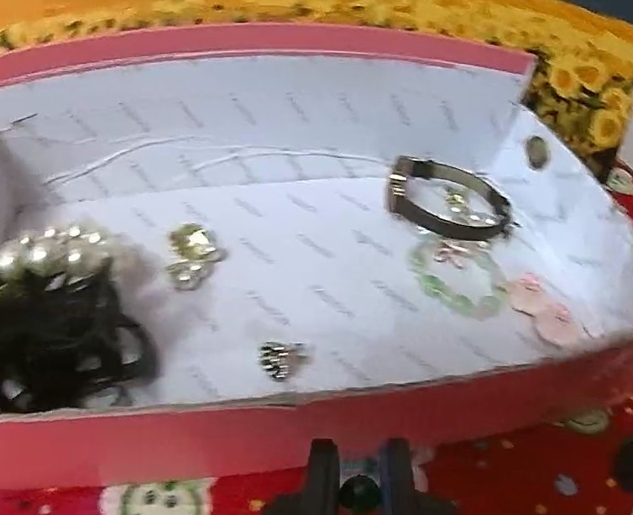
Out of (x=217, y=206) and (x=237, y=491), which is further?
(x=217, y=206)

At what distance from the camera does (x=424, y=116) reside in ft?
0.848

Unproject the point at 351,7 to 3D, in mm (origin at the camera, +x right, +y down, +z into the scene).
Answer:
(15, -123, 232)

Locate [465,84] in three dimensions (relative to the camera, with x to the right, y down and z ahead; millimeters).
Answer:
(73, -90, 244)

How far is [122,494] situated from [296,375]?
0.073m

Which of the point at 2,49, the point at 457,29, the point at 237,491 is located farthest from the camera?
the point at 457,29

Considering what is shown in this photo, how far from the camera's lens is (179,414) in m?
0.114

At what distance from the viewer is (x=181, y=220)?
0.794 ft

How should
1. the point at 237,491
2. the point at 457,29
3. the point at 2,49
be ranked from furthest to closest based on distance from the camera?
the point at 457,29 → the point at 2,49 → the point at 237,491

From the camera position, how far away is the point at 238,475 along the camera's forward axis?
0.149 m

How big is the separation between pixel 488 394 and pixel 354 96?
16.4 centimetres

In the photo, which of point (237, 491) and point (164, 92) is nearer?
point (237, 491)

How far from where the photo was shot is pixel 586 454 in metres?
0.161

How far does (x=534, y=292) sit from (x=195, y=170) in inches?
6.98

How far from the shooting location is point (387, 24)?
0.240 m

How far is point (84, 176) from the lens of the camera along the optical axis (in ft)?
0.814

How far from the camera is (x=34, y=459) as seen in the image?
4.81 inches

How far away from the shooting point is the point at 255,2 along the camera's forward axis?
22.3 centimetres

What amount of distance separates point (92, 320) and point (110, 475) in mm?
47

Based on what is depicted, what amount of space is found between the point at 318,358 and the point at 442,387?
2.60 inches

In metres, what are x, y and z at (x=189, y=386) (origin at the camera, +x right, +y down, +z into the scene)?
(-0.045, 0.043, 0.172)

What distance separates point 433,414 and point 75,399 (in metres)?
0.118
